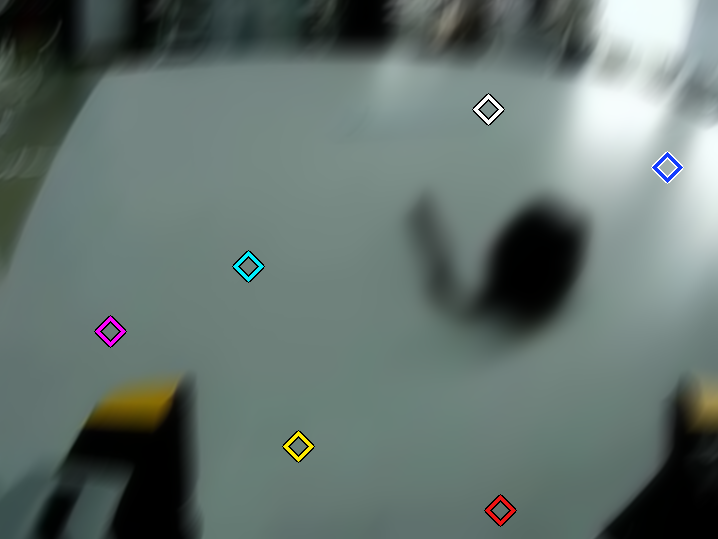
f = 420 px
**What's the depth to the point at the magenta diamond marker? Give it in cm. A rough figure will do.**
28 cm.

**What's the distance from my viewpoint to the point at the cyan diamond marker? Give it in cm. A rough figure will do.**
35 cm.

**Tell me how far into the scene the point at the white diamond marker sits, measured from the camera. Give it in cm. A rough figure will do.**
78 cm.

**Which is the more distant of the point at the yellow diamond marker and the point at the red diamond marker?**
The point at the yellow diamond marker.

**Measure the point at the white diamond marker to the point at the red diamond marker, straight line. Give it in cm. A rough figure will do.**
77 cm.

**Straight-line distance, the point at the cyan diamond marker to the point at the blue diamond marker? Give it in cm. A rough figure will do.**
80 cm.

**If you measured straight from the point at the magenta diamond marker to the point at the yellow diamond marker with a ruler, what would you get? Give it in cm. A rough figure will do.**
17 cm.

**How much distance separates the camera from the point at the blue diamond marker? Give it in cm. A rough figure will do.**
66 cm.

